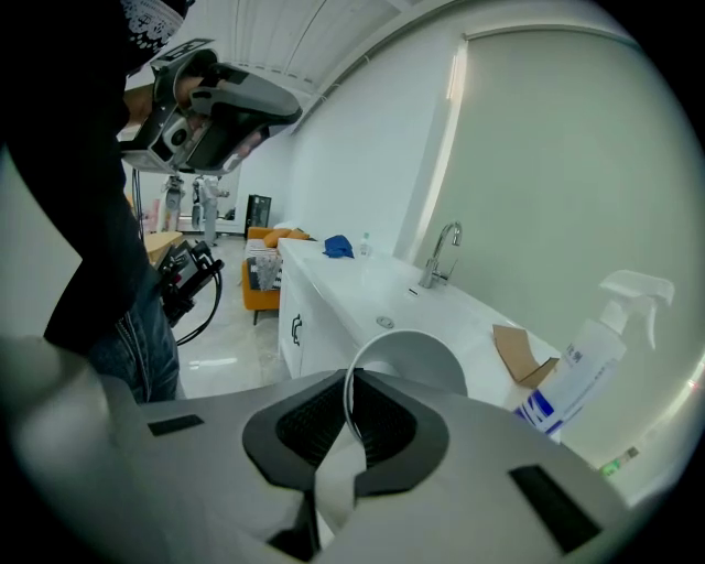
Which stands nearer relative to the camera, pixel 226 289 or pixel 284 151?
pixel 226 289

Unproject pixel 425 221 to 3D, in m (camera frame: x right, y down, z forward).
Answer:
(0.398, -0.364, 0.823)

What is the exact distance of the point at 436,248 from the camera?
553mm

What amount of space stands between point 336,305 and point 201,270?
0.794ft

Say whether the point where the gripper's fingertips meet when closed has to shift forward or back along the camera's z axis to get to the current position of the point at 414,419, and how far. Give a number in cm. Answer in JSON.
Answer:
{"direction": "back", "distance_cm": 5.4}

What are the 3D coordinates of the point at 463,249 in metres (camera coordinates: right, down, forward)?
(0.515, -0.183, 0.676)

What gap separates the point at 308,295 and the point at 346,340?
17.1 centimetres

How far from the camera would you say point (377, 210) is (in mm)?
909

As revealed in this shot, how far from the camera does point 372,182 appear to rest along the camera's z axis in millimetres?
926

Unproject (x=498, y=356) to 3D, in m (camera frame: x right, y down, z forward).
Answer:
(0.353, 0.165, 0.306)

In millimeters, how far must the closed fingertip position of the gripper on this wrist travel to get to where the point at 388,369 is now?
43

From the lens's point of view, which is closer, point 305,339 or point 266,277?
point 305,339

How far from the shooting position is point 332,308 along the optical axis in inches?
11.80

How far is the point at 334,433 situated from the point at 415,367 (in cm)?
7.7

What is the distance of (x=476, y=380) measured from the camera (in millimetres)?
227

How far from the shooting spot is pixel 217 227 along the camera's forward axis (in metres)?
3.157

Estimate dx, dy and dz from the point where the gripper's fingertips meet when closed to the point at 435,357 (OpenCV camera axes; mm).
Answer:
(69, -1, 5)

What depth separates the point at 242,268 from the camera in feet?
3.388

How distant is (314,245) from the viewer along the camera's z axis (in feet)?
2.688

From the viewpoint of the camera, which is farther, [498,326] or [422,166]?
[422,166]

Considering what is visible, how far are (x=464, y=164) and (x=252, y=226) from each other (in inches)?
149.41

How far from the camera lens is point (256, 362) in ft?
3.104

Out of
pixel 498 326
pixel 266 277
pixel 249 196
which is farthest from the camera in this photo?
pixel 249 196

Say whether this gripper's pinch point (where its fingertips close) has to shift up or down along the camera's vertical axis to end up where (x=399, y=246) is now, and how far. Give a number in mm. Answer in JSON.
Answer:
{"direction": "up", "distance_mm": 273}

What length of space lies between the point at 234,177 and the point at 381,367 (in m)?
4.653

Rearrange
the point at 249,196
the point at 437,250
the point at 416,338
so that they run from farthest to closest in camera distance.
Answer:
the point at 249,196 > the point at 437,250 > the point at 416,338

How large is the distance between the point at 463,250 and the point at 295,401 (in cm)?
84.9
